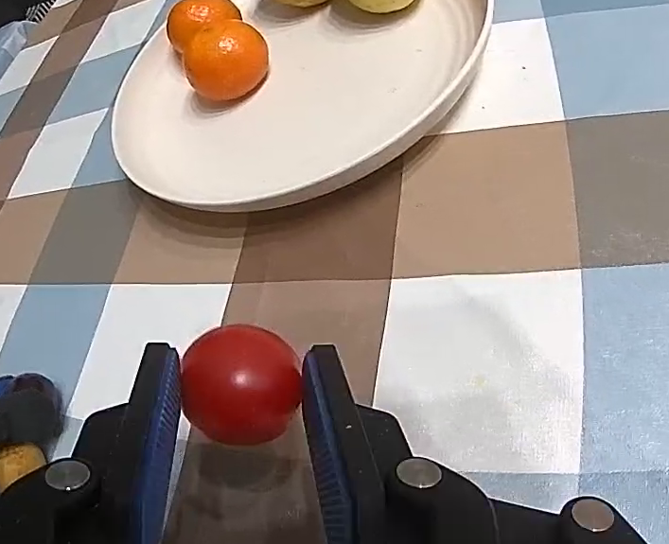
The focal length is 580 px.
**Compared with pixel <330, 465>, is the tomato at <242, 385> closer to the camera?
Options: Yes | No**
No

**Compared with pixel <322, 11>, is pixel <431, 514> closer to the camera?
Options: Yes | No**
Yes

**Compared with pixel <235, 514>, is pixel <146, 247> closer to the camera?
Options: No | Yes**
No

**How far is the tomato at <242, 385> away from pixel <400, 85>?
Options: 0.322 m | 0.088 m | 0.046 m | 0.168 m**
0.168 m

